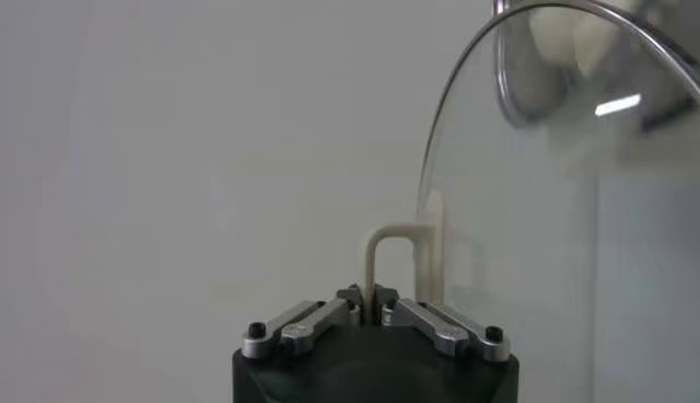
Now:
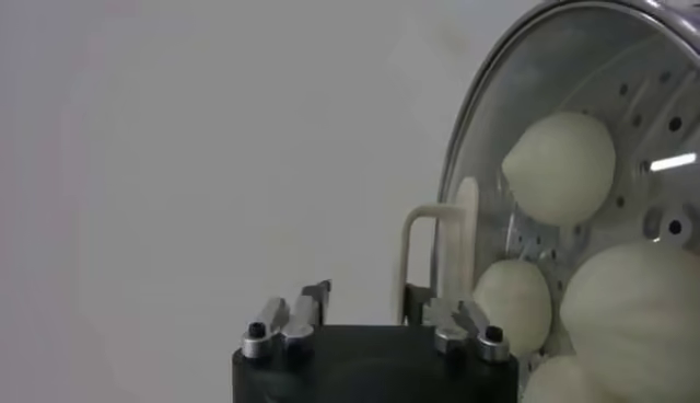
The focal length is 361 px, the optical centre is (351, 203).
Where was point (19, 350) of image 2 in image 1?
[142, 164]
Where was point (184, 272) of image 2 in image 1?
[266, 98]
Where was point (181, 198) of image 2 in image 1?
[260, 35]
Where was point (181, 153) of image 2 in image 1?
out of view
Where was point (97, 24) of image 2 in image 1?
out of view
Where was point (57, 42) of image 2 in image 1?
out of view
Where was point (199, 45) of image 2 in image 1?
out of view
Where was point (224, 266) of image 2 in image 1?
[300, 92]
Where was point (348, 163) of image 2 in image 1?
out of view
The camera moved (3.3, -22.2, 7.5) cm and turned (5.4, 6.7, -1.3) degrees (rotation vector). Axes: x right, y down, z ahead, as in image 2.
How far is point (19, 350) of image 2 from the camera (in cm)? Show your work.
Same point in image 1: (142, 164)
Lens distortion: small
With the camera's turn undone = (142, 164) rotated by (-5.4, -6.7, 1.3) degrees = (84, 191)
Disparity in y = 191 − 350 = -159 px
Pixels from centre = 191 − 203 = -12 px
Depth = (focal length × move down − pixels from centre × move ahead) ÷ disparity = (361 × (-22.2) − (-12) × 7.5) ÷ (-159) = (-8014.2 − (-90)) ÷ (-159) = -7924.2 ÷ (-159) = 49.8 cm
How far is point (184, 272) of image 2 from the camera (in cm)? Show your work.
Same point in image 1: (266, 98)
Lens distortion: small
With the camera's turn undone = (266, 98) rotated by (-5.4, -6.7, 1.3) degrees = (225, 129)
Disparity in y = 129 − 272 = -143 px
Pixels from centre = 129 − 203 = -74 px
Depth = (focal length × move down − pixels from centre × move ahead) ÷ disparity = (361 × (-22.2) − (-74) × 7.5) ÷ (-143) = (-8014.2 − (-555)) ÷ (-143) = -7459.2 ÷ (-143) = 52.2 cm
